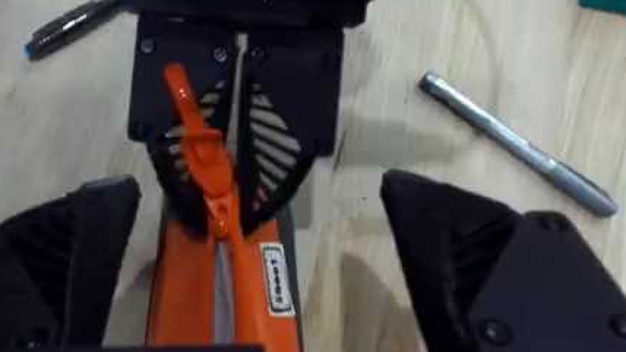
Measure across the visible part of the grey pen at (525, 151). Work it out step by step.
Physical span ~ 14.2 cm
Opposite edges: (420, 79), (615, 213)
Span in the image = sqrt((615 - 420)**2 + (213 - 79)**2) = 237 px
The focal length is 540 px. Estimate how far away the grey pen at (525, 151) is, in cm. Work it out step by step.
Distance from the camera = focal length * physical span / span in the image = 540 * 14.2 / 237 = 32.4 cm
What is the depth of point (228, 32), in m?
0.22
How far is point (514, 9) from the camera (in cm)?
37.4
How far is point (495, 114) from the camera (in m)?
0.35
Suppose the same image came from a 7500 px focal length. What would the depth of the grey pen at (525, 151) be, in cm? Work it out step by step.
Distance from the camera = focal length * physical span / span in the image = 7500 * 14.2 / 237 = 449.4 cm
